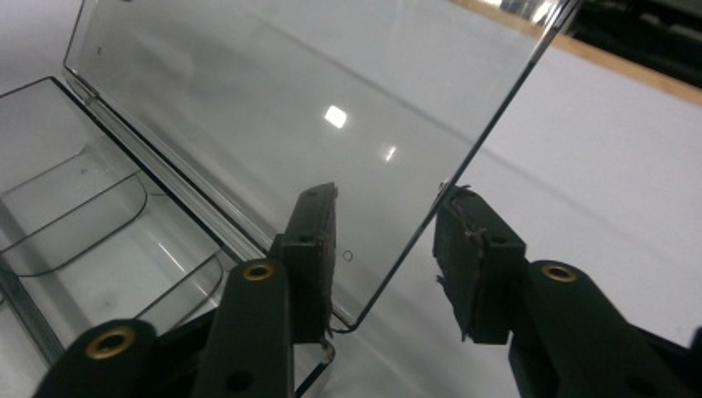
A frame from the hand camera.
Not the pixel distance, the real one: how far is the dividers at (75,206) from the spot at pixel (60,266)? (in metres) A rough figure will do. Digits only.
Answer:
0.03
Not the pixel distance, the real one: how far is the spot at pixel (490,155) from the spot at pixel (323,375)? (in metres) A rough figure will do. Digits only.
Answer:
0.15
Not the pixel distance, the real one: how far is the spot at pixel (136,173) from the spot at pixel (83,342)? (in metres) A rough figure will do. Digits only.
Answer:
0.16
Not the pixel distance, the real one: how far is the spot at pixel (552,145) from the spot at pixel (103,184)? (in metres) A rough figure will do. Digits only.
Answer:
0.26
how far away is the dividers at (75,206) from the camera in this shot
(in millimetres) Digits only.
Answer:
176
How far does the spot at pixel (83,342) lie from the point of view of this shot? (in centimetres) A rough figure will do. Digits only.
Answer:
6
